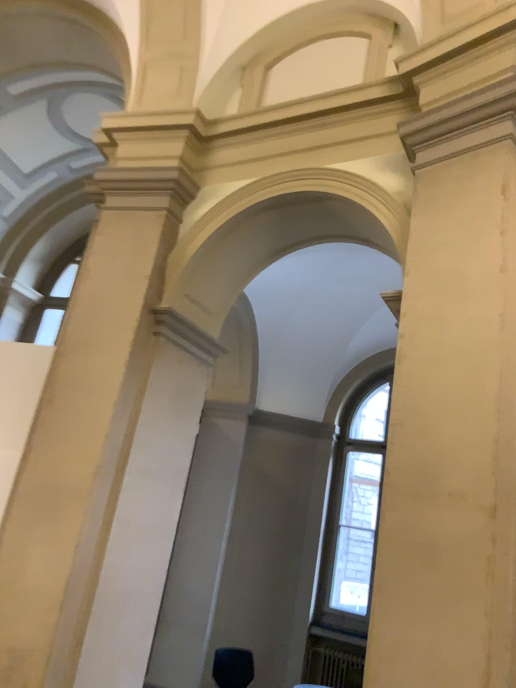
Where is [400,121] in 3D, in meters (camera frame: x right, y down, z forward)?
(0.87, -1.36, 3.54)

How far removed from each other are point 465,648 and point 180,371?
276 centimetres

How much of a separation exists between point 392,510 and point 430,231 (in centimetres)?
149

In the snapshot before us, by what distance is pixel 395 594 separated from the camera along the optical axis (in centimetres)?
254

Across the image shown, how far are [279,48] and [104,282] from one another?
7.55 ft

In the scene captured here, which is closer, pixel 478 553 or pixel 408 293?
pixel 478 553

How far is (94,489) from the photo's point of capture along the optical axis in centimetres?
365

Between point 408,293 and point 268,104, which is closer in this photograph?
point 408,293

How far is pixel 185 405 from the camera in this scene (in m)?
4.46

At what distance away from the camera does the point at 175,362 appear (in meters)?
4.37

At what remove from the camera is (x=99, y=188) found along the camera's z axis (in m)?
4.55

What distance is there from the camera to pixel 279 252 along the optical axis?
4.64 meters

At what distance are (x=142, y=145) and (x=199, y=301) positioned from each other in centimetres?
131

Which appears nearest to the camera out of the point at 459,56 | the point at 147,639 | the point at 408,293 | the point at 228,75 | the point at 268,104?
the point at 408,293

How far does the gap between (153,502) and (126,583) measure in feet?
1.77

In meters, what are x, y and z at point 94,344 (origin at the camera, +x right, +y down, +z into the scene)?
(-1.15, 0.01, 4.00)

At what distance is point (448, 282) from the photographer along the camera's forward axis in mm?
2924

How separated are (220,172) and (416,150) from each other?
1.60 m

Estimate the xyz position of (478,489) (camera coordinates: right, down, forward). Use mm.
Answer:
(931, 625, 2447)

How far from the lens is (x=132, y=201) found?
437 centimetres

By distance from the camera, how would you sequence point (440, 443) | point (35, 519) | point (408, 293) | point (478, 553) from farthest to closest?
point (35, 519) → point (408, 293) → point (440, 443) → point (478, 553)

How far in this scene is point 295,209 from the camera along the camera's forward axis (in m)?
4.23
